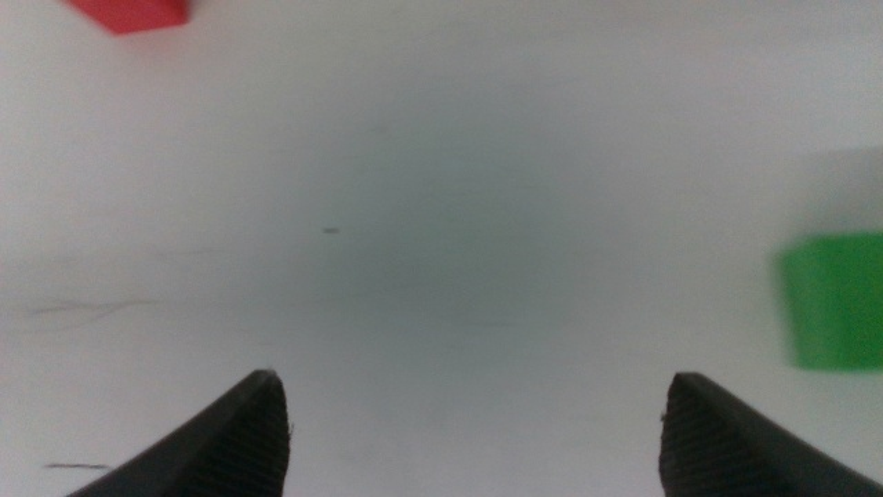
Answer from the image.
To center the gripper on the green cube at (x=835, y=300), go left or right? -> Pretty sure it's right.
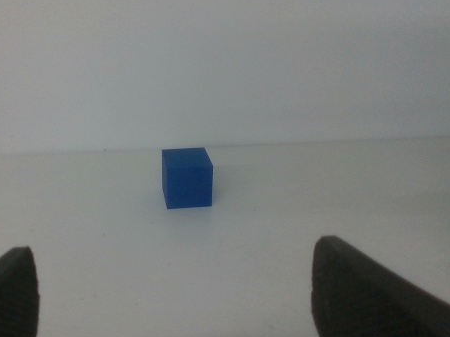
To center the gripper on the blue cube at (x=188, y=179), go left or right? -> Pretty sure it's right.
